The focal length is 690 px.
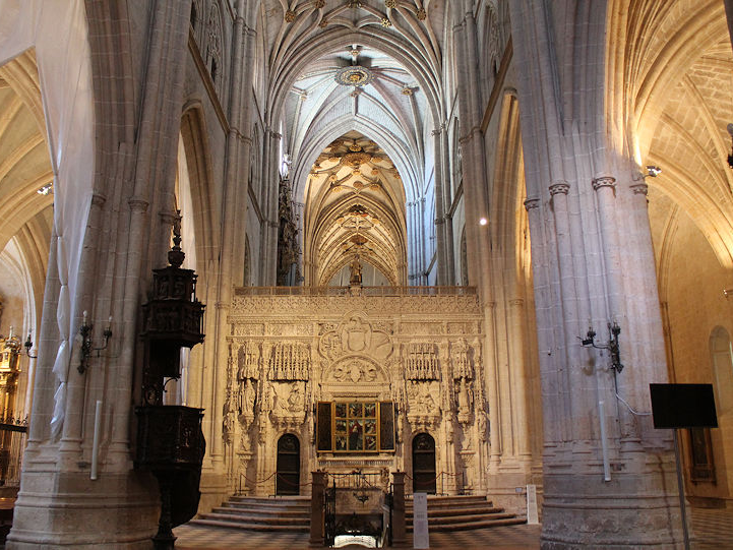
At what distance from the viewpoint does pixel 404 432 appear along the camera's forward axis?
1915cm

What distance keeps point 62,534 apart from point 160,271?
417 cm

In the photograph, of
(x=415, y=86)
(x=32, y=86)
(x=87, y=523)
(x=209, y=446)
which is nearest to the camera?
(x=87, y=523)

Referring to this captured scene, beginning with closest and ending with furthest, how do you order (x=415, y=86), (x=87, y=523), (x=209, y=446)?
(x=87, y=523)
(x=209, y=446)
(x=415, y=86)

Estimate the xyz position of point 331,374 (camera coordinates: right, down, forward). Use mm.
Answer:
(-978, 2817, 19412)

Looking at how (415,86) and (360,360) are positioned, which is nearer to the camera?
(360,360)

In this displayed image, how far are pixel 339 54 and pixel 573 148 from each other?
2329 cm

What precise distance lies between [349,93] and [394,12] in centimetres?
711

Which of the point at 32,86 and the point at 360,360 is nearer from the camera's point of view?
the point at 32,86

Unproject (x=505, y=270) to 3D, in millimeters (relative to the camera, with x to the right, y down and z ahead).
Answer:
(3828, -111, 18934)

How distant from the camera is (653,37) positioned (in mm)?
13368

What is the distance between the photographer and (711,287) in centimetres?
2162

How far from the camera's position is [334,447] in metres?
18.9

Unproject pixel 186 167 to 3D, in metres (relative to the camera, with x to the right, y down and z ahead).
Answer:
(-4.78, -2.86, 18.21)

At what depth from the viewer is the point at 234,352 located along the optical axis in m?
19.1

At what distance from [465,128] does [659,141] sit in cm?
560

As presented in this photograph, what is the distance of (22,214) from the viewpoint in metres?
21.0

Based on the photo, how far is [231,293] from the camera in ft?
63.3

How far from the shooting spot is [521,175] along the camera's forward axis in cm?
1833

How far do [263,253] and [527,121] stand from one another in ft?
52.8

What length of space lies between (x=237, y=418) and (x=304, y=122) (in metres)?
20.9

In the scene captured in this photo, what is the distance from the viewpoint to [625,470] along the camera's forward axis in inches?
399
